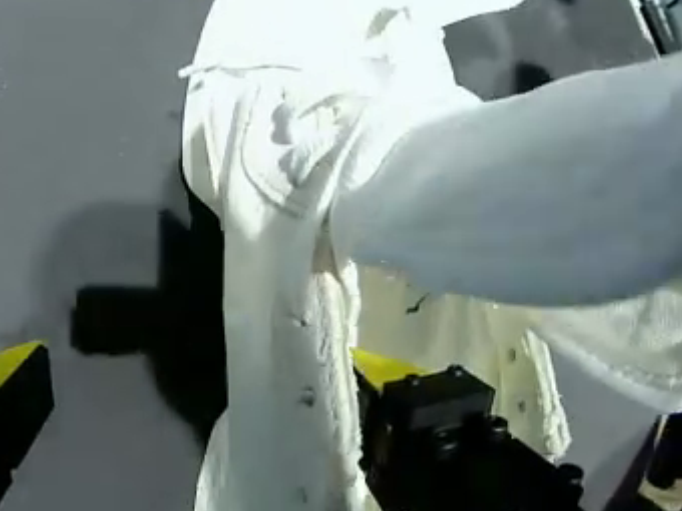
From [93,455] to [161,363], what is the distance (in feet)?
0.194

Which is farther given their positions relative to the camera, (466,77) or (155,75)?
(466,77)

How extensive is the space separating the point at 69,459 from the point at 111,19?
0.209 meters

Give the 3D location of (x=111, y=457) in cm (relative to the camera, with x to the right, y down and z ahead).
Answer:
(-9.5, 9.7, 15.8)

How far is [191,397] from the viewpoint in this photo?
16.9 cm

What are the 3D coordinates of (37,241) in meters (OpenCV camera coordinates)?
(-0.124, -0.003, 0.143)

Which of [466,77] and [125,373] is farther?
[466,77]

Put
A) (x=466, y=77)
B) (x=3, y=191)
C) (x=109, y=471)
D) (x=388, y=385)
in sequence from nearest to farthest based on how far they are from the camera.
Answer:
(x=388, y=385)
(x=3, y=191)
(x=109, y=471)
(x=466, y=77)

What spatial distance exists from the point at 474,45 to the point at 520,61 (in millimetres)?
36

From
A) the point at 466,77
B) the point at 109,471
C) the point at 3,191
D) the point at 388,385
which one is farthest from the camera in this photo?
the point at 466,77

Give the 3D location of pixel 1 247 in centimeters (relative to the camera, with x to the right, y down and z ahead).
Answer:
(-14.1, 0.1, 13.7)

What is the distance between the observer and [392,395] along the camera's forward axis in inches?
3.42

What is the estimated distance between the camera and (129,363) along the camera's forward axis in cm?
15.9

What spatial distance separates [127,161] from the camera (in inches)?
6.09

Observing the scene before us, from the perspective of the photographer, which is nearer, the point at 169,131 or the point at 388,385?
the point at 388,385

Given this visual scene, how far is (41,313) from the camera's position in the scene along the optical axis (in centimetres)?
14.5

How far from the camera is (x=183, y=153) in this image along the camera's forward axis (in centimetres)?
15.6

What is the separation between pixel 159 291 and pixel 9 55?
5.18 inches

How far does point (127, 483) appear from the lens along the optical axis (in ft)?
0.528

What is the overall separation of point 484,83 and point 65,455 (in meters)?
0.281

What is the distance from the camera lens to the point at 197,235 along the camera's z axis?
16.6cm

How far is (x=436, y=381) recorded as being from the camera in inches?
3.46

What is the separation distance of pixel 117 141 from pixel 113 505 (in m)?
0.175
